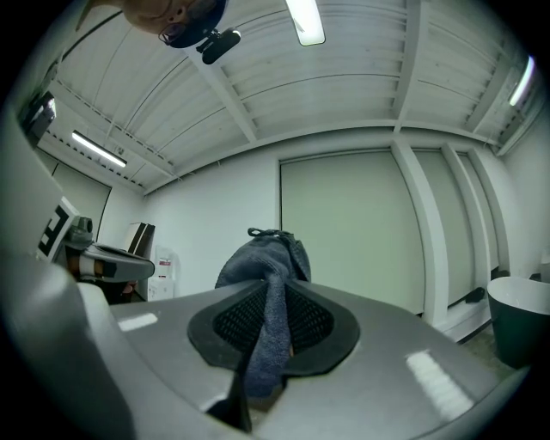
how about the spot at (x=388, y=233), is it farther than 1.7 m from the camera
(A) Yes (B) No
B
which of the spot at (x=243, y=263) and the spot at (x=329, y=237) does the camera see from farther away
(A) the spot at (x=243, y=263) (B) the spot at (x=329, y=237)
B
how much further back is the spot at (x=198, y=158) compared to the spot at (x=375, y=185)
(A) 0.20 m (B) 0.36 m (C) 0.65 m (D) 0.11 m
C
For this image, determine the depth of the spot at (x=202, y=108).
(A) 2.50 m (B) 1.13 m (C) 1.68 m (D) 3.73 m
B
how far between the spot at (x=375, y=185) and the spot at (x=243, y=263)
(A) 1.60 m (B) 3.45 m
A
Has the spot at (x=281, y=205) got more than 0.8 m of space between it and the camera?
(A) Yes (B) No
A
